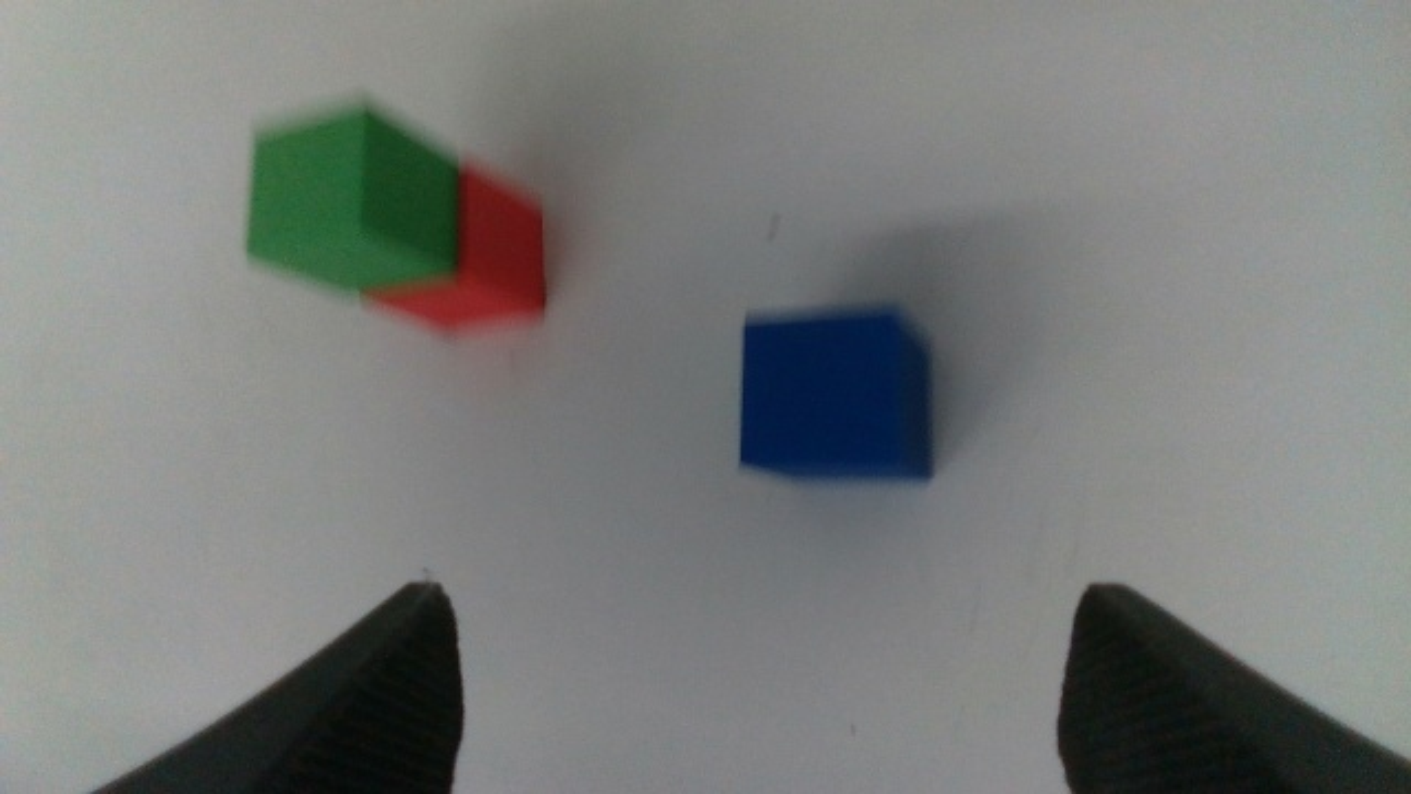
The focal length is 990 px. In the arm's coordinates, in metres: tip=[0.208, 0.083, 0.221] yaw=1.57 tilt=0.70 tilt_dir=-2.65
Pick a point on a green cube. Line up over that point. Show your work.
Green cube: pixel (356, 184)
Where the gripper would land: (981, 665)
Offset right in the picture ≈ -0.166 m
Offset up in the picture ≈ 0.146 m
Picture right, in the arm's axes = (cos(yaw), sin(yaw)) = (cos(1.57), sin(1.57)) = (0.001, 1.000)
Picture up, in the arm's axes = (-sin(yaw), cos(yaw)) = (-1.000, 0.001)
Move = offset right × picture right + offset up × picture up = -0.166 × (0.001, 1.000) + 0.146 × (-1.000, 0.001) = (-0.146, -0.166) m
Target = tip + move = (0.208, 0.083) + (-0.146, -0.166) = (0.062, -0.083) m
Length of the move = √((-0.146)² + (-0.166)²) = 0.221 m
Lined up already (within 0.02 m)? 0.221 ≥ 0.02, so no
